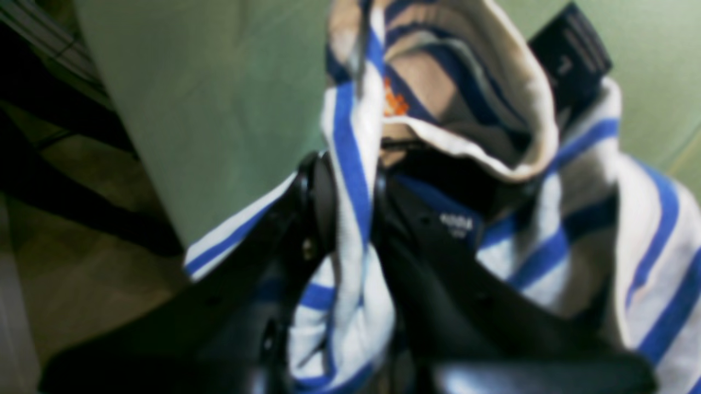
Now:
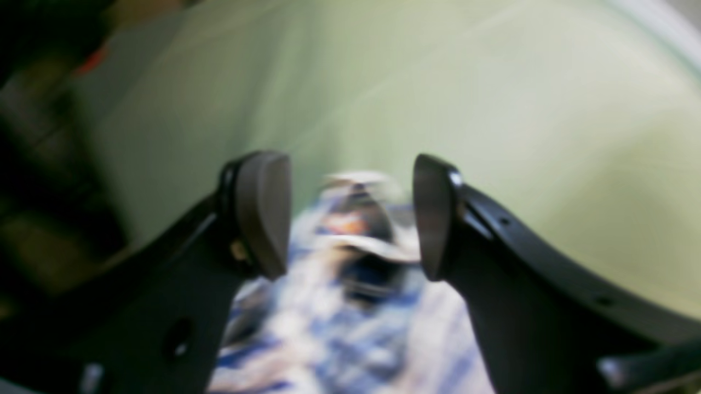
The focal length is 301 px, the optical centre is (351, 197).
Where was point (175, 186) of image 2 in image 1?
[181, 80]
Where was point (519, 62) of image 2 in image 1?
out of view
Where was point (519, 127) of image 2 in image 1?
out of view
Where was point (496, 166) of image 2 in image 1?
[670, 28]
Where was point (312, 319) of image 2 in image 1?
[361, 258]
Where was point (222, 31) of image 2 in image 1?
out of view
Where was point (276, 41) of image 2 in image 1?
out of view
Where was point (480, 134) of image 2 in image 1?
out of view
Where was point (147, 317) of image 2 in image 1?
on the gripper
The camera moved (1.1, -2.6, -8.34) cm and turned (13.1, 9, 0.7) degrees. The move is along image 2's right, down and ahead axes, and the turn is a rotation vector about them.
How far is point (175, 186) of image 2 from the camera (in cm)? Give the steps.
Same point in image 1: (181, 80)
Lens distortion: small
With the camera's turn undone = (181, 80) rotated by (-13.1, -9, -0.7) degrees = (124, 148)
Shift in x = 124 − 175 = -51 px
Pixels from centre = 124 − 351 = -227 px
Depth = (focal length × move right − pixels from centre × move ahead) ÷ shift = (301 × 1.1 − (-227) × (-8.34)) ÷ (-51) = (331.1 − 1893.18) ÷ (-51) = -1562.08 ÷ (-51) = 30.6 cm
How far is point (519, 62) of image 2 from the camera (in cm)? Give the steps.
Same point in image 1: out of view, so can't triangulate
Estimated depth ≈ 37.2 cm
